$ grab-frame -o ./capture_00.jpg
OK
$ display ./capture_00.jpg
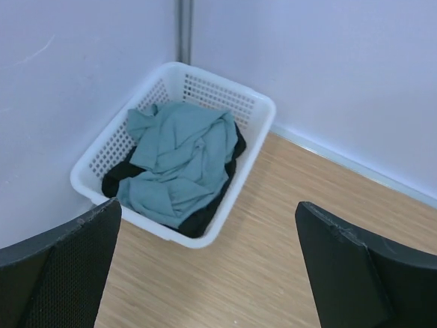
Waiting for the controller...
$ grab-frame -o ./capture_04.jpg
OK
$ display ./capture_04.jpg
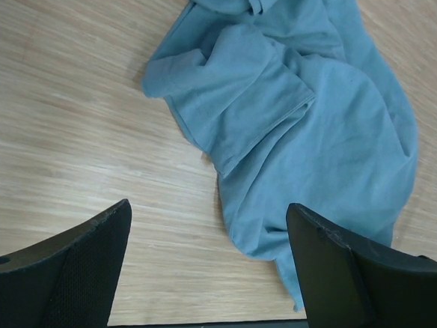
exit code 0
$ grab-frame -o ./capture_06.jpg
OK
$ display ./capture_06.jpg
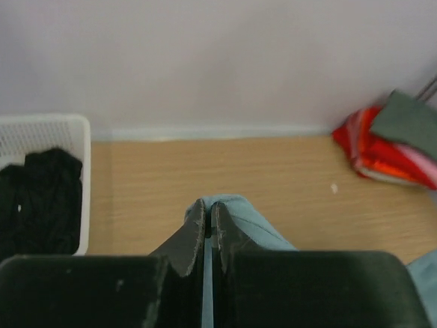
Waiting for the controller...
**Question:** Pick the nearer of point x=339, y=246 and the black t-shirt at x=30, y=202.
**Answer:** the black t-shirt at x=30, y=202

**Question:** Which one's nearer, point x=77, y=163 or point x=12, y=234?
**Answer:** point x=12, y=234

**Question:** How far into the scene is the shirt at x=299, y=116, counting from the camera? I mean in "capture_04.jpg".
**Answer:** 29.1 centimetres

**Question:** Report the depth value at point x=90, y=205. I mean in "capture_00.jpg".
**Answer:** 58.9 centimetres

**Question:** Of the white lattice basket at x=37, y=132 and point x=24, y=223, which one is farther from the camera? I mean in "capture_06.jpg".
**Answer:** the white lattice basket at x=37, y=132

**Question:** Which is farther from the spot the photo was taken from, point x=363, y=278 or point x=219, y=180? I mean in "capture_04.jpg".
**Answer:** point x=219, y=180

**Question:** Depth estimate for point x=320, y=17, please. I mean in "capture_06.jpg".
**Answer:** 62.2 centimetres

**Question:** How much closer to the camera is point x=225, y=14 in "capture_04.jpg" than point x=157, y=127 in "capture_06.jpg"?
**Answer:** 53.6 centimetres

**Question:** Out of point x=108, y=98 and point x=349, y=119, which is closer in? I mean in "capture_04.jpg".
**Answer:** point x=108, y=98

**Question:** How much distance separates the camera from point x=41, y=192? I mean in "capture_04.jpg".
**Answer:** 24.2 centimetres

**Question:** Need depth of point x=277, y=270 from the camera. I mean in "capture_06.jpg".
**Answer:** 3.3 centimetres

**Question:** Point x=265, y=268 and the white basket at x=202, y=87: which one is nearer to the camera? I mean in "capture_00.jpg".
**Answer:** point x=265, y=268

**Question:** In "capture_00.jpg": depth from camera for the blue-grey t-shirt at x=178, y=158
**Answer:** 57.7 centimetres

